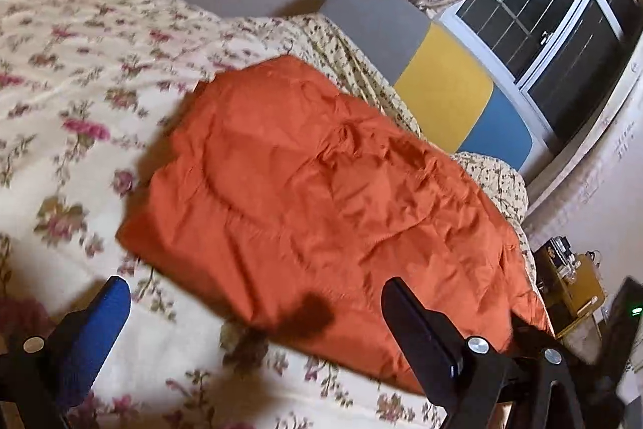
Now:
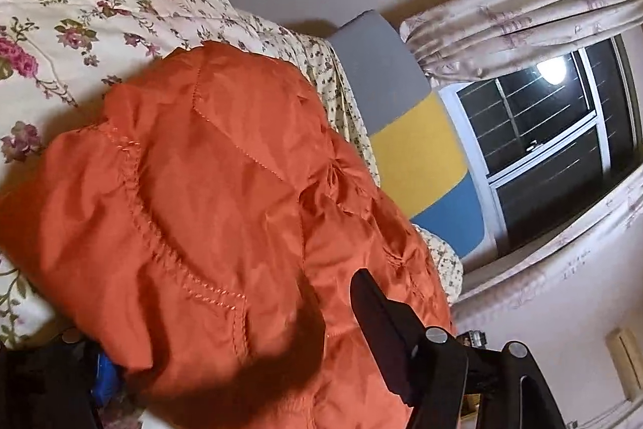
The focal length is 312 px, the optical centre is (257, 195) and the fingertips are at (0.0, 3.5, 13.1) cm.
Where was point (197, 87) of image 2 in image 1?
[219, 114]
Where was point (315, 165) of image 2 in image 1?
[324, 132]
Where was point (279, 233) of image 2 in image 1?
[306, 188]
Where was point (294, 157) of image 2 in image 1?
[304, 134]
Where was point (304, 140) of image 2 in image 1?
[310, 118]
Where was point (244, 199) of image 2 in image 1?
[273, 175]
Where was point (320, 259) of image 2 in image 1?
[343, 195]
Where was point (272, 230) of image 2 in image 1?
[299, 187]
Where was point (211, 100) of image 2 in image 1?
[233, 118]
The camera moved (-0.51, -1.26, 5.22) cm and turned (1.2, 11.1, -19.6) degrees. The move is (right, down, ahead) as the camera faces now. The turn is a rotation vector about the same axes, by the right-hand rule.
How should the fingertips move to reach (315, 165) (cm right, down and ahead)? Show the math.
Match in image 1: (324, 132)
Lens distortion: too large to triangulate
Depth by eye ≈ 17.0 cm
Right of the camera = (x − centre x) × depth ÷ focal length = (315 − 257) × 17.0 ÷ 312 = 3.2 cm
Down from the camera = (y − centre y) × depth ÷ focal length = (165 − 195) × 17.0 ÷ 312 = -1.6 cm
Offset = (right, down, depth) − fingertips = (3.2, -1.6, 17.0) − (0.0, 3.5, 13.1) = (3.2, -5.1, 3.9) cm
Between the fingers? no
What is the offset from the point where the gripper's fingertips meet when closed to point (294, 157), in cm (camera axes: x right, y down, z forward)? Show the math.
Match in image 1: (304, 134)
Lens distortion: too large to triangulate
Depth by eye ≈ 15.8 cm
Right of the camera = (x − centre x) × depth ÷ focal length = (294 − 257) × 15.8 ÷ 312 = 1.9 cm
Down from the camera = (y − centre y) × depth ÷ focal length = (157 − 195) × 15.8 ÷ 312 = -1.9 cm
Offset = (right, down, depth) − fingertips = (1.9, -1.9, 15.8) − (0.0, 3.5, 13.1) = (1.9, -5.4, 2.7) cm
Between the fingers? no
